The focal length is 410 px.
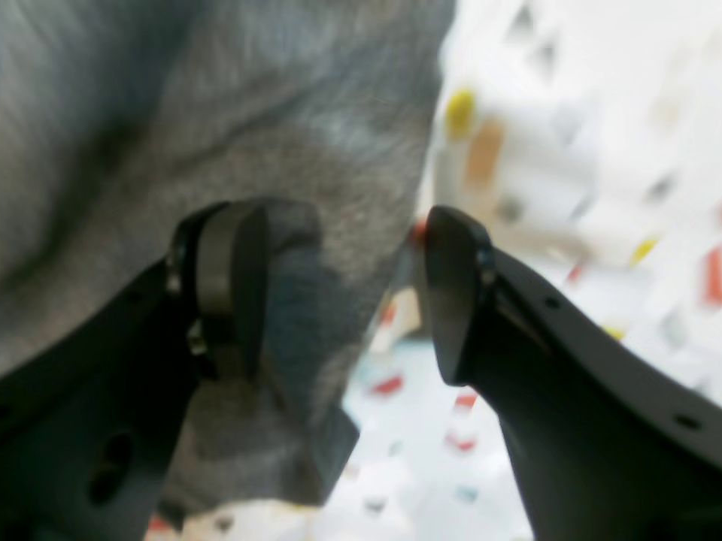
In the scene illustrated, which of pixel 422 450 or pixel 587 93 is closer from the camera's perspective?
pixel 587 93

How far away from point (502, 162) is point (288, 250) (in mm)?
60

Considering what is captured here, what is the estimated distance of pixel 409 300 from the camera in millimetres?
120

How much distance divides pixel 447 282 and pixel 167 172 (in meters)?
0.074

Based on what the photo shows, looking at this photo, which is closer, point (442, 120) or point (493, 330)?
point (493, 330)

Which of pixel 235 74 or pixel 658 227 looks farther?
pixel 658 227

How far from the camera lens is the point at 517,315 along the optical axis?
77mm

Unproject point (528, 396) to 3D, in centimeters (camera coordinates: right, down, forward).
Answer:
(3.0, 2.3, 7.6)

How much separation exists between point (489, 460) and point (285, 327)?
91 millimetres

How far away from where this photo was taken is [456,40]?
9.9cm

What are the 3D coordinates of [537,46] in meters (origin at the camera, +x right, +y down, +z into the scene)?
(0.041, -0.053, 0.099)

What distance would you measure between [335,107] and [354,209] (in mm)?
25

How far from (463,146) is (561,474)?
0.077 meters

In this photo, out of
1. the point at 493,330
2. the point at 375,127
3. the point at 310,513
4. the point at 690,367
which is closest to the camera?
the point at 493,330

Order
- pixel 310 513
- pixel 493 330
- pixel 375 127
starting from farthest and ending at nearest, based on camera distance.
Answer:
pixel 310 513
pixel 375 127
pixel 493 330

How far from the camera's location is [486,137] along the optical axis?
4.22 inches

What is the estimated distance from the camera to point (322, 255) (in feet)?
0.347

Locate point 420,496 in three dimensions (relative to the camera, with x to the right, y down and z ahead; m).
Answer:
(0.022, 0.084, 0.154)

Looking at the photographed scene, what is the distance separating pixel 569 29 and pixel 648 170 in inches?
1.62

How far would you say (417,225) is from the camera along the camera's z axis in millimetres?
107

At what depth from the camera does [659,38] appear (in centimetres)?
9.8

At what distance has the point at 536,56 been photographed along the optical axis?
100 millimetres

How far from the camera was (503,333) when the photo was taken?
81mm
